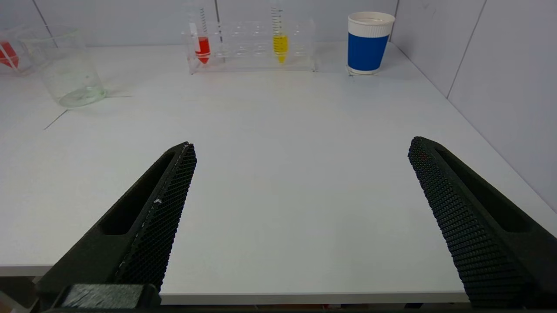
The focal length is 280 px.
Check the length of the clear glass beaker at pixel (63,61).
5.3 inches
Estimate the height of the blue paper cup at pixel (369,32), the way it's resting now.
3.5 inches
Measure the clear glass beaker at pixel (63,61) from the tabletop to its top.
4.1 inches
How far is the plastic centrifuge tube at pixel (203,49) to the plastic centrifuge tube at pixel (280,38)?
5.7 inches
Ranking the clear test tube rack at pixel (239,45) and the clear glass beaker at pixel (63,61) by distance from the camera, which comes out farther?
the clear test tube rack
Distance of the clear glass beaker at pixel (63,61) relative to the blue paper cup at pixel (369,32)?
18.3 inches
